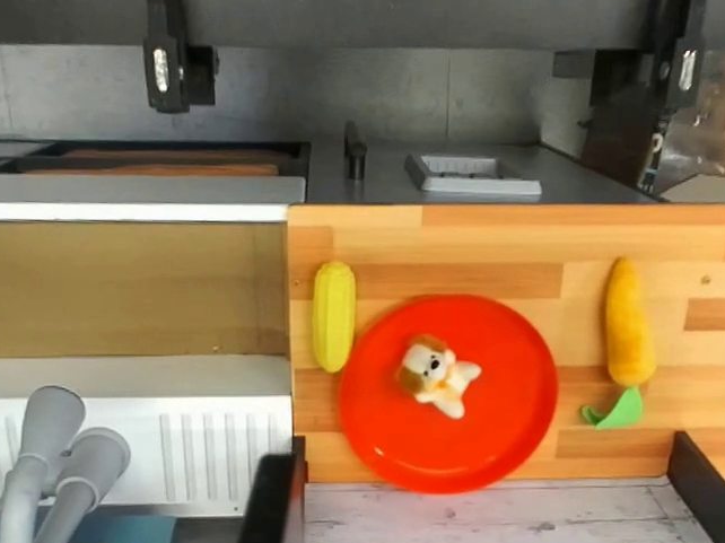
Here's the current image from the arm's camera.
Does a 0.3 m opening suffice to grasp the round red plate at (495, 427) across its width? Yes.
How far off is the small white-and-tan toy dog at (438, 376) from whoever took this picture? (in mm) 623 mm.
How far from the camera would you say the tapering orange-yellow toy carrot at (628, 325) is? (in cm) 63.8 cm.
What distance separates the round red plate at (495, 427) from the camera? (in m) 0.680 m.
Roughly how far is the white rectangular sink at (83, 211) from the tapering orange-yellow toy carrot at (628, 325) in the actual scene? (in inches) 17.2 in.
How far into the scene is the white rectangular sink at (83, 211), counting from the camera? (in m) 0.660 m.
